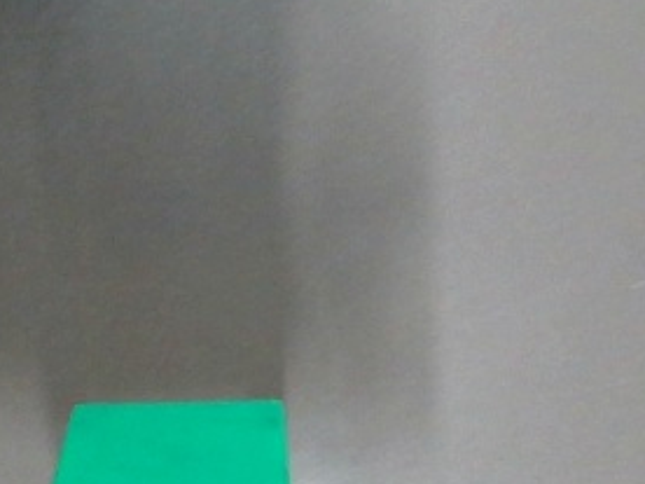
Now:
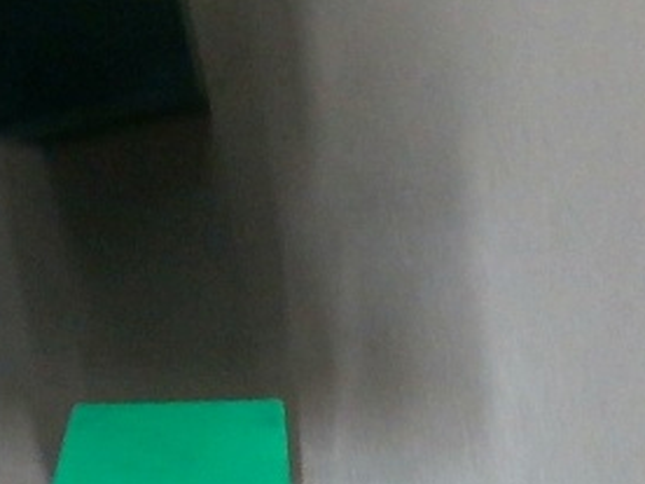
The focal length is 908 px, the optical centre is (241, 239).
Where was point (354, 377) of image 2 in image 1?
[68, 77]
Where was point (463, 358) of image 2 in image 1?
[170, 69]
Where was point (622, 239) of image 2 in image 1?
out of view
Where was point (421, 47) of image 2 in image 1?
out of view
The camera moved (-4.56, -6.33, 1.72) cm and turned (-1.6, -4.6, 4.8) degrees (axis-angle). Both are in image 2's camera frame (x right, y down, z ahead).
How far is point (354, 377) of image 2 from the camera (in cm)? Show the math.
Match in image 1: (68, 77)
Lens distortion: small
With the camera's turn undone = (68, 77) rotated by (1.6, 4.6, -4.8) degrees = (128, 65)
Shift in y = 65 − 377 = -312 px
Pixels from centre = 65 − 239 = -174 px
Depth = (focal length × move down − pixels from centre × move ahead) / shift = (908 × (-6.33) − (-174) × 1.72) / (-312) = (-5747.64 − (-299.28)) / (-312) = -5448.36 / (-312) = 17.5 cm
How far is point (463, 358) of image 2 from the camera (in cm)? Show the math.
Match in image 1: (170, 69)
Lens distortion: small
With the camera's turn undone = (170, 69) rotated by (1.6, 4.6, -4.8) degrees = (228, 47)
Shift in y = 47 − 358 = -311 px
Pixels from centre = 47 − 239 = -192 px
Depth = (focal length × move down − pixels from centre × move ahead) / shift = (908 × (-6.33) − (-192) × 1.72) / (-311) = (-5747.64 − (-330.24)) / (-311) = -5417.4 / (-311) = 17.4 cm
